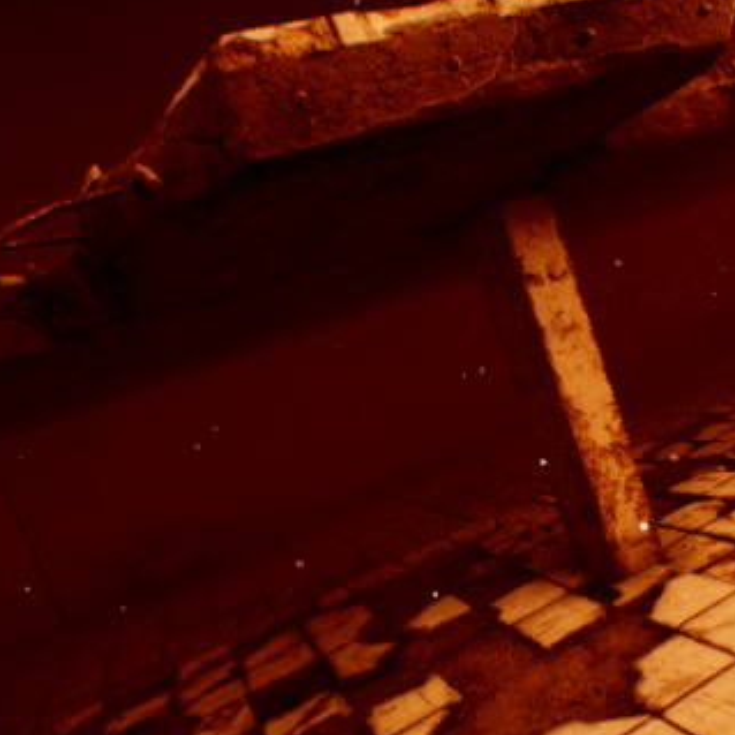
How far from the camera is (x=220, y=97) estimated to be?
2.38 m

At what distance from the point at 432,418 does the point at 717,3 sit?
10.0m

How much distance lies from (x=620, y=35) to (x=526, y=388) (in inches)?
107

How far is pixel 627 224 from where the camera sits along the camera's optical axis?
12136mm

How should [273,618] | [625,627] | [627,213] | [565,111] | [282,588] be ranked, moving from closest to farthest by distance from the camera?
[565,111], [625,627], [273,618], [282,588], [627,213]

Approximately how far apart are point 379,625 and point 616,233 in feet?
33.5

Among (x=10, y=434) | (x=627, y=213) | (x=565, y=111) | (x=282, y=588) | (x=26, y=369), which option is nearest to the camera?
(x=565, y=111)

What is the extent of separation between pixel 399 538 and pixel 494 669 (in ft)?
13.5

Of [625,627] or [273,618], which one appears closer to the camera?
[625,627]

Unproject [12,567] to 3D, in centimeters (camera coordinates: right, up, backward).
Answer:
(-481, -287, -1098)

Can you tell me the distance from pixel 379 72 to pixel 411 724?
130 inches

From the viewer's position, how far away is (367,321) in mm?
12475

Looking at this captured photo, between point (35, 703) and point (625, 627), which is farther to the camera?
point (35, 703)

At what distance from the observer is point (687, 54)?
9.12ft

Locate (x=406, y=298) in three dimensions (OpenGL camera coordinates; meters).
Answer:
(0.64, 0.93, -10.80)

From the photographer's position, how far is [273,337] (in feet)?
30.0

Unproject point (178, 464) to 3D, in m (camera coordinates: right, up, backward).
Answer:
(-2.72, -1.52, -11.60)

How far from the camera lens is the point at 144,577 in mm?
10263

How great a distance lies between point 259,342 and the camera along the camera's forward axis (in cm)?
909

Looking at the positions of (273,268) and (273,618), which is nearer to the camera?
(273,268)

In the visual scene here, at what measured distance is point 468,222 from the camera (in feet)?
16.7

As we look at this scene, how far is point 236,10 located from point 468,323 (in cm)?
630

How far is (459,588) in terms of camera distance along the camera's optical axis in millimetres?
5855
